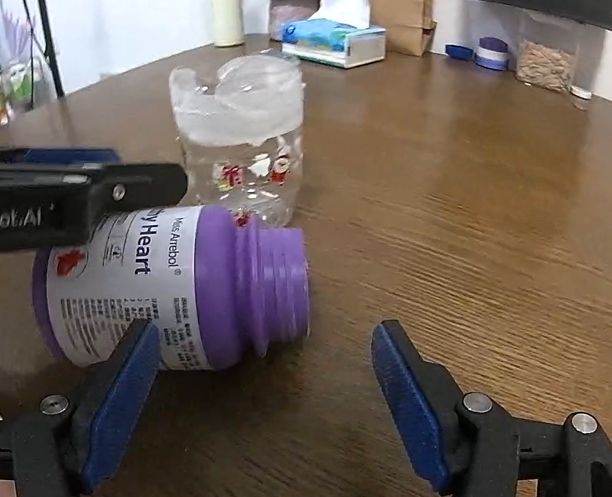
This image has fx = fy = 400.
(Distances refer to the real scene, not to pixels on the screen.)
What's the as-the-crow-flies distance from the point at (x=4, y=117) to the point at (x=391, y=269)? That's roughly 199.7 cm.
What's the as-the-crow-flies distance from the point at (x=364, y=169) to the point at (x=397, y=385)? That's roughly 21.9 cm.
What's the as-the-crow-flies distance from the point at (x=504, y=103) to the point at (x=583, y=54)? That's roughly 29.0 cm.
More than 20 cm between the camera and the point at (x=397, y=385)? (yes/no) No
